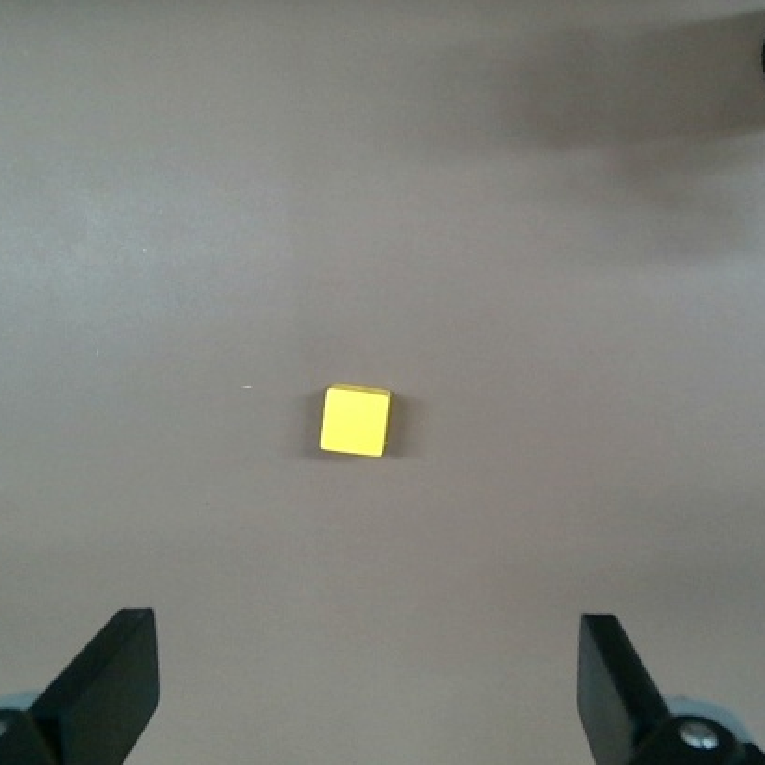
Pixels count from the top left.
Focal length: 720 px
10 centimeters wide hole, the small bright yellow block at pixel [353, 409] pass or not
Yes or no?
Yes.
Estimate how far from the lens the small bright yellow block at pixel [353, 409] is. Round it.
Approximately 22 inches.
